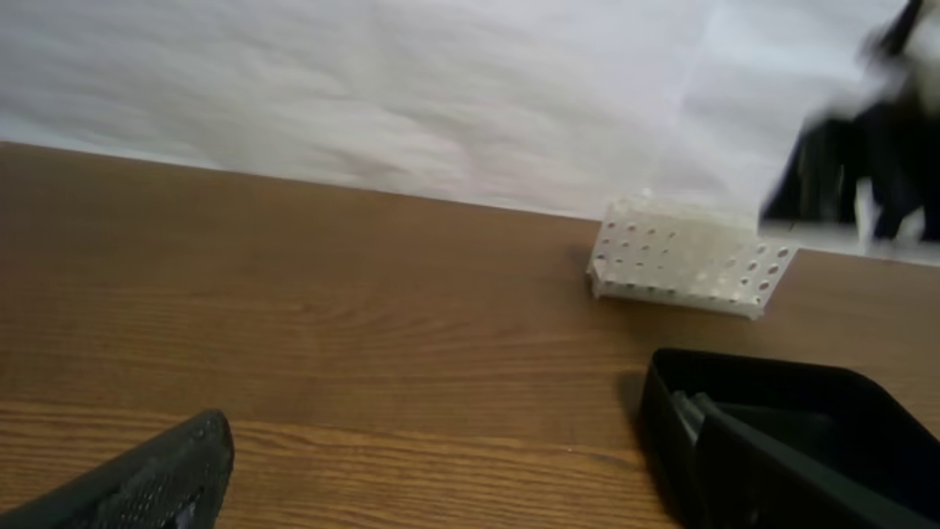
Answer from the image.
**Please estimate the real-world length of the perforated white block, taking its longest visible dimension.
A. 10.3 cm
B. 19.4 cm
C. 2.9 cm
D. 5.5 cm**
B

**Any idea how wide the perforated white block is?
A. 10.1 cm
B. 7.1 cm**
A

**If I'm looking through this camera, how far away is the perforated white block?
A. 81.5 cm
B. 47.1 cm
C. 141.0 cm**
B

